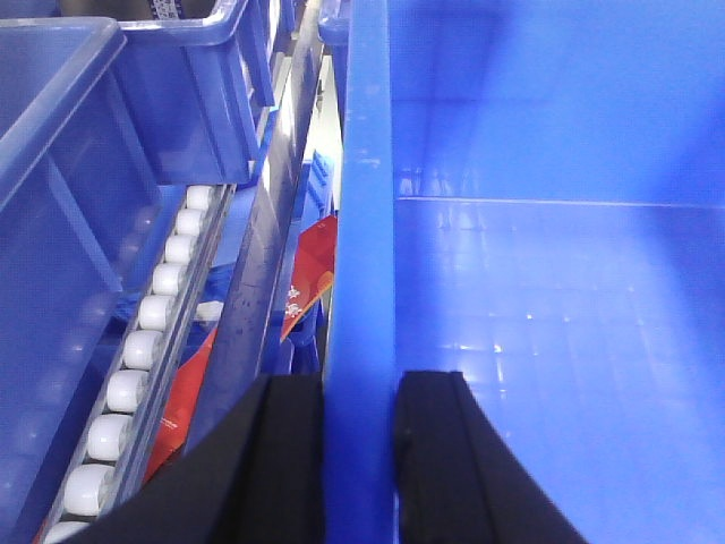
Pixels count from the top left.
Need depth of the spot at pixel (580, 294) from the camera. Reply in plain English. It's 32 cm away.
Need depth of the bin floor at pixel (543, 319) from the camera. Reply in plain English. It's 31 cm away.
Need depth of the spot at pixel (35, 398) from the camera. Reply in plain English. It's 34 cm away.
